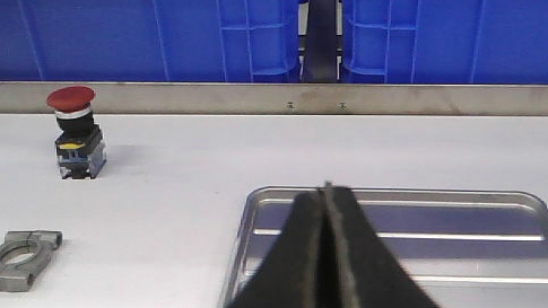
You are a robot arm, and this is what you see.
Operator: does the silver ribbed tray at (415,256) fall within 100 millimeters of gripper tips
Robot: no
